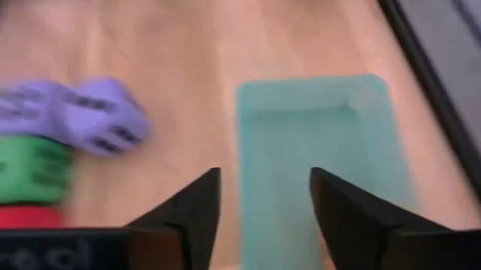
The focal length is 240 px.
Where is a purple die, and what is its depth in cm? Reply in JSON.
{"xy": [107, 123], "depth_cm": 29.0}
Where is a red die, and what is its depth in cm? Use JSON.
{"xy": [19, 217], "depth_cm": 27.1}
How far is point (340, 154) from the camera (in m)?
0.33
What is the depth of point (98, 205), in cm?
33.6
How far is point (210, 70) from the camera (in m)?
0.40
